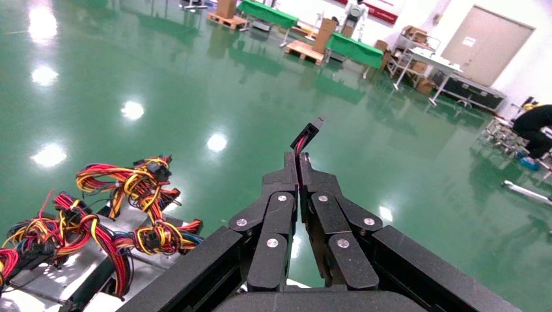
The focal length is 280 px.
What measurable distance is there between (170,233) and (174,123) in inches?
74.69

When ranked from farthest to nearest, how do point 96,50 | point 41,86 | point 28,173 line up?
point 96,50 → point 41,86 → point 28,173

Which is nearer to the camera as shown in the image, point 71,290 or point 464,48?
point 71,290

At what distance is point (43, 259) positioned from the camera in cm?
31.5

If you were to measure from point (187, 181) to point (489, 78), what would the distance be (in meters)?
6.09

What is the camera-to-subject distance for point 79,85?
6.915 ft

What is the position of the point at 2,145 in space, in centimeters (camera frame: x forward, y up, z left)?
(147.1, 7.2, 143.9)

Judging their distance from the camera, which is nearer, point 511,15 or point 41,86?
point 41,86

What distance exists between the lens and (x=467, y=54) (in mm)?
5227

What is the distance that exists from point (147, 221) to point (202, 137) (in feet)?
5.64

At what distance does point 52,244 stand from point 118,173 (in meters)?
0.11

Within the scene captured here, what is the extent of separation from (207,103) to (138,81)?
0.61 metres

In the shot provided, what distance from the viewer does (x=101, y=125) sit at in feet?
6.04

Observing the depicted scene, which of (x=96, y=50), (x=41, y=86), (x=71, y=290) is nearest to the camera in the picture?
(x=71, y=290)

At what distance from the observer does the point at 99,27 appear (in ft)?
9.99

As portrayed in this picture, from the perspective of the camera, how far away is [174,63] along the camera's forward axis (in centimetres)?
292.9

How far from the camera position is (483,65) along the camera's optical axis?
5265 millimetres

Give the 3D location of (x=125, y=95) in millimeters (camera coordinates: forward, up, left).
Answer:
(2190, 492, 1182)

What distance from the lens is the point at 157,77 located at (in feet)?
8.44

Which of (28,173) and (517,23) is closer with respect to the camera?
(28,173)

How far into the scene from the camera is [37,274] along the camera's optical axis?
317mm

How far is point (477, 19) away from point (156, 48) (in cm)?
533.1

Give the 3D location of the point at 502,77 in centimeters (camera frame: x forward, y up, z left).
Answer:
(533.2, 154.8, -427.1)
